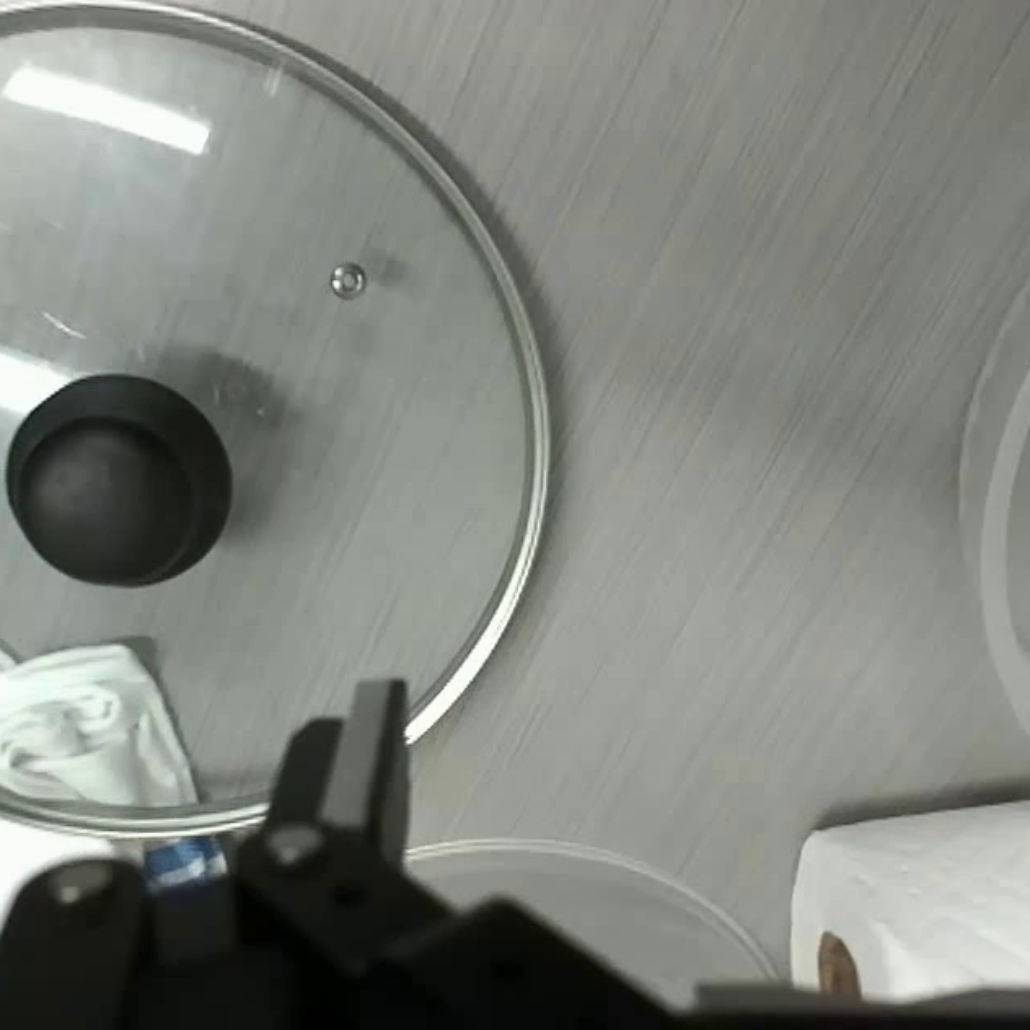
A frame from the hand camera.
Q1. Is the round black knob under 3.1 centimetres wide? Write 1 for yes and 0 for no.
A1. 0

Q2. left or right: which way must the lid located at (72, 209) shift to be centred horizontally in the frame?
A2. right

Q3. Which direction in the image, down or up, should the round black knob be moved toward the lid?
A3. up

